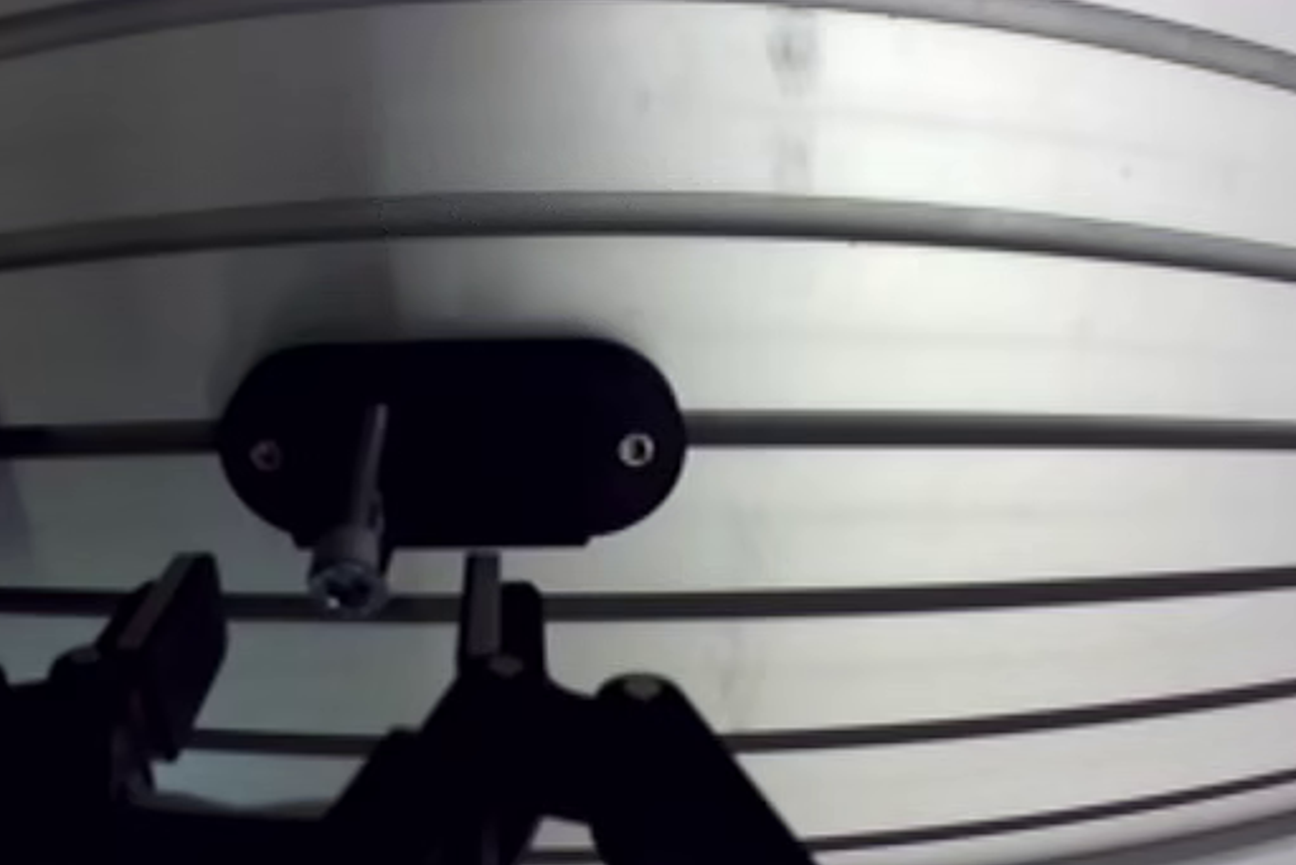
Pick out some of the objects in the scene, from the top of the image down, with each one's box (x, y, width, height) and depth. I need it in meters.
- black oval plate: [218, 340, 467, 208], 0.209 m
- metal bolt: [616, 431, 41, 38], 0.212 m

